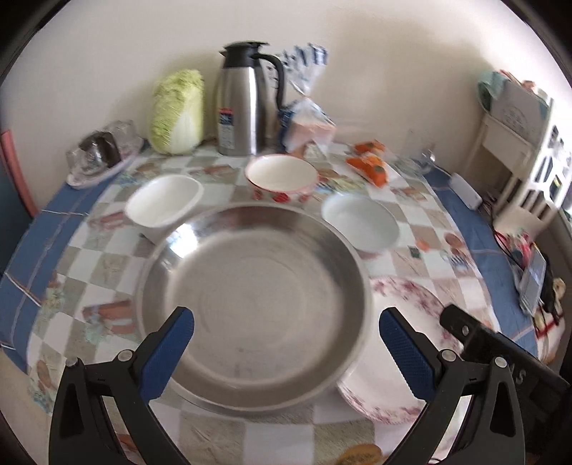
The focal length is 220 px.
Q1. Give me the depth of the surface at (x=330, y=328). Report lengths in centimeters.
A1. 20.3 cm

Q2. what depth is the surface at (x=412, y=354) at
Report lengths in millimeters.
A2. 71 mm

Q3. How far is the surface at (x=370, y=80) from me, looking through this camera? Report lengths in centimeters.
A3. 43.2 cm

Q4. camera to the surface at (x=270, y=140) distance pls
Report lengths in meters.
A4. 0.536 m

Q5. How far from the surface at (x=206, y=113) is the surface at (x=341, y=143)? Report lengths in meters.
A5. 0.380 m

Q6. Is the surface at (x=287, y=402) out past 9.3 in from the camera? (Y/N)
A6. N

